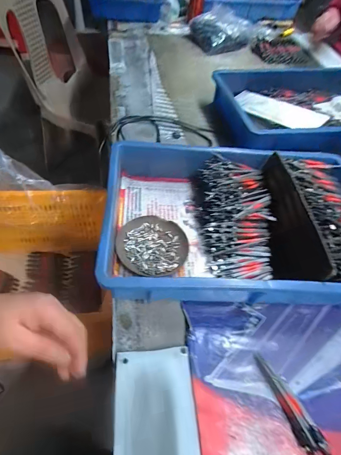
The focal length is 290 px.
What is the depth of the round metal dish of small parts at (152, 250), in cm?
46.7
